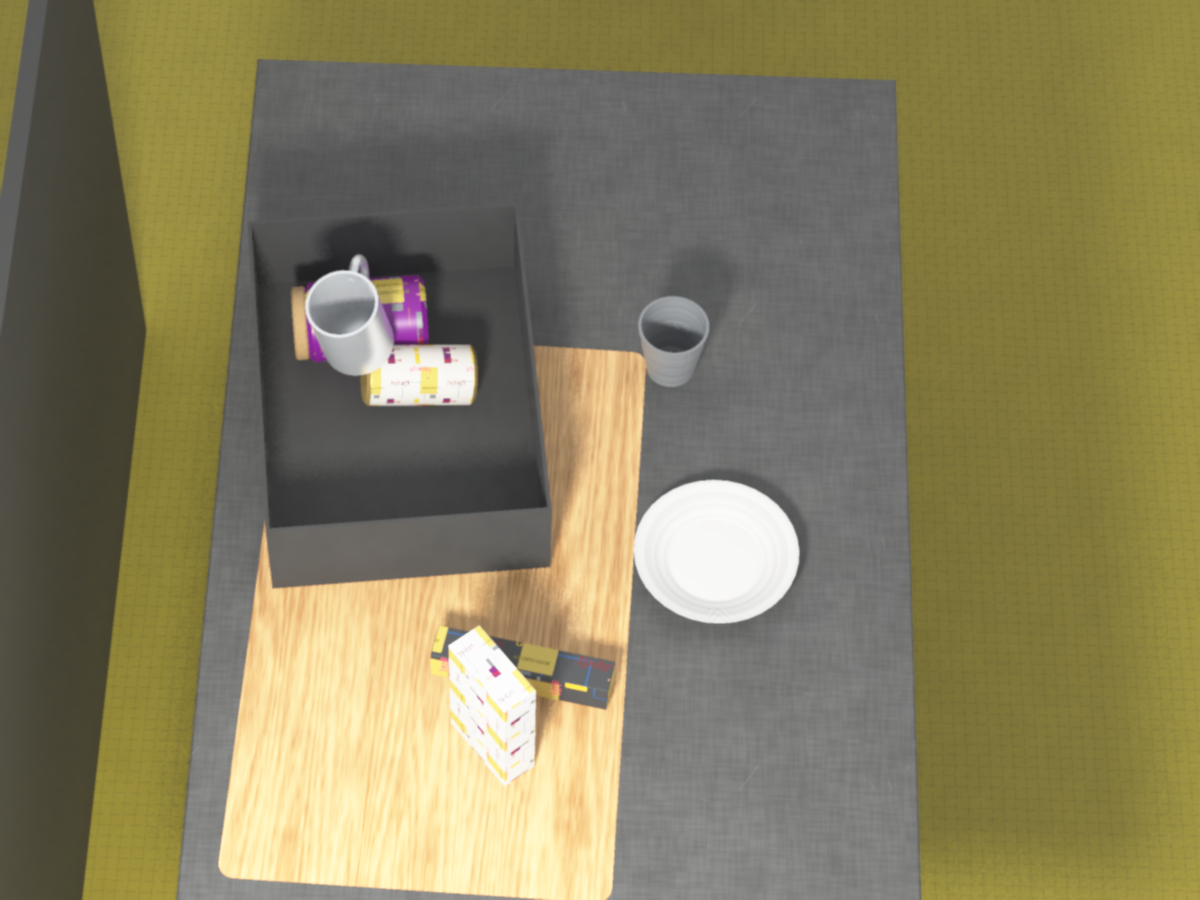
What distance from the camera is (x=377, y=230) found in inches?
146.72

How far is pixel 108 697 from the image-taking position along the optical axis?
4.192 metres

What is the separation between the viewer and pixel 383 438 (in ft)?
12.096

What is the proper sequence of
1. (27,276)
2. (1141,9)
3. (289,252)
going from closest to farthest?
(27,276) → (289,252) → (1141,9)

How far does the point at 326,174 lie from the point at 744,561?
0.699 m

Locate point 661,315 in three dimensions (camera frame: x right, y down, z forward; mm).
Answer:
(68, -150, 3717)

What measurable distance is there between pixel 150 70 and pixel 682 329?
50.64 inches

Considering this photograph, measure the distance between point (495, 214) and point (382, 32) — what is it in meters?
1.108

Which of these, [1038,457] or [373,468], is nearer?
[373,468]

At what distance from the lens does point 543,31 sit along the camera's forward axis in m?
4.772

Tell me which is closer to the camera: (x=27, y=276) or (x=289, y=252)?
(x=27, y=276)

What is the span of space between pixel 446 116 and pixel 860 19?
105.6 centimetres

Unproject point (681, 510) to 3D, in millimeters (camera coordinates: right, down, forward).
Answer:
(89, 66, 3637)

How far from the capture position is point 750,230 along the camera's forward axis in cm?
385.2

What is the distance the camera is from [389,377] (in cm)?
364.5

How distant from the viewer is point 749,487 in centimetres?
364.2

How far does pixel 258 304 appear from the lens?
3.749 meters
